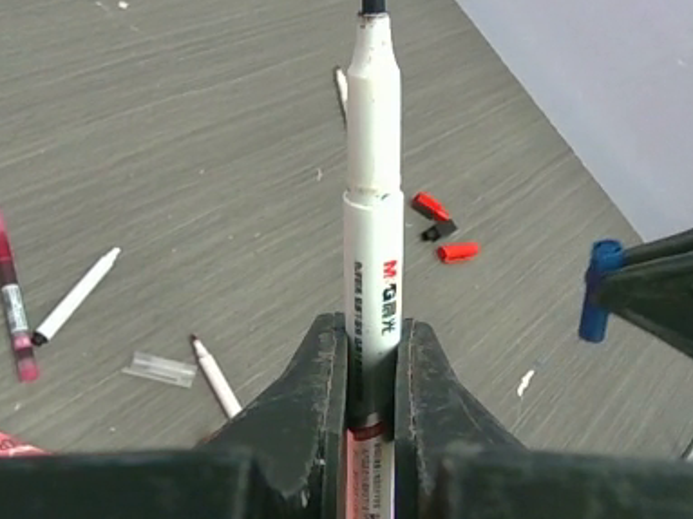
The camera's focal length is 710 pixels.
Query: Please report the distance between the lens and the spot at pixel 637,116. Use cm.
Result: 77.9 cm.
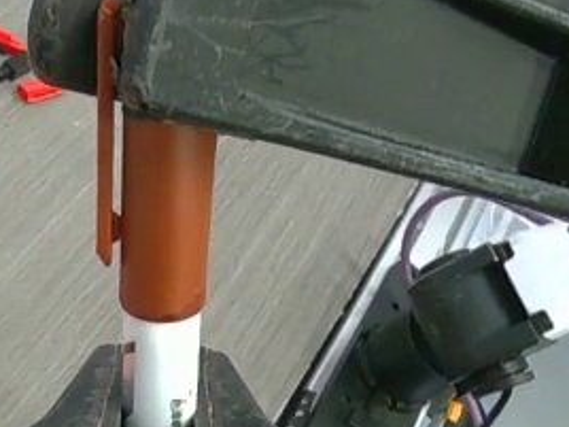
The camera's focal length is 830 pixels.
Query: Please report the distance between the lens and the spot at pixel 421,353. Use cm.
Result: 56.9 cm.
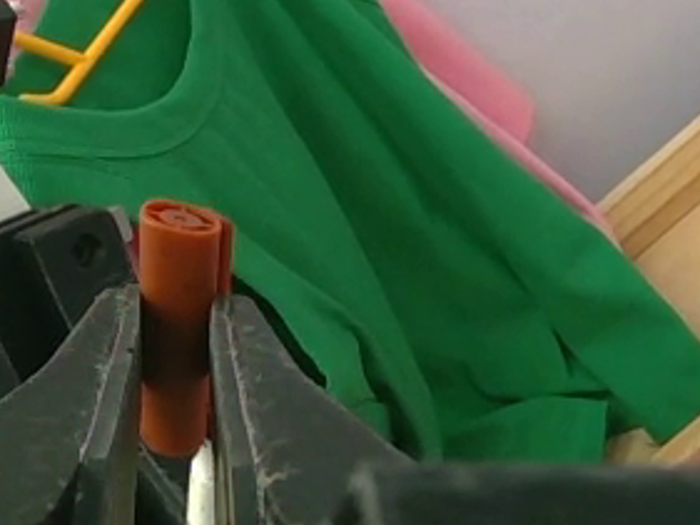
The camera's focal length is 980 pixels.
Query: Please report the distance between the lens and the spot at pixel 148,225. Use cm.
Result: 13.4 cm.
